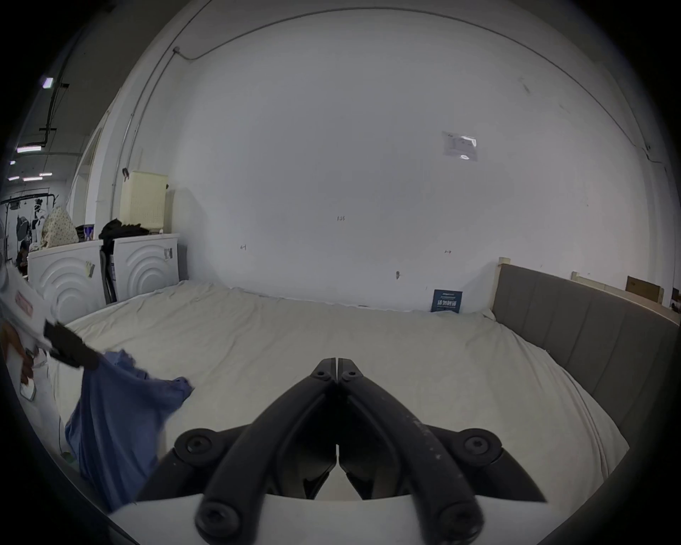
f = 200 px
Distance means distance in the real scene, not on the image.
1. For the log: distance between point x=376, y=357 and point x=226, y=237? Use a full sentence.
Measured point to point, point x=376, y=357 and point x=226, y=237 are 122.2 cm apart.
2. Which would the camera see as farther away: point x=376, y=357 or point x=226, y=237? Use a full sentence.
Out of point x=376, y=357 and point x=226, y=237, the one further from the camera is point x=226, y=237.
3. What's the z-distance of point x=311, y=213 from the camera? Use a full sentence.
The estimated depth of point x=311, y=213 from the camera is 110.7 cm.
4. Check: point x=248, y=339 nearer than 47 cm to camera?
No
5. Point x=210, y=176 is how far from the camera? Use a full sentence.
Measured from the camera, point x=210, y=176 is 118.9 cm away.
6. Tell me the distance from the camera to point x=255, y=373. Use a full sentence.
The estimated depth of point x=255, y=373 from the camera is 44.4 cm.
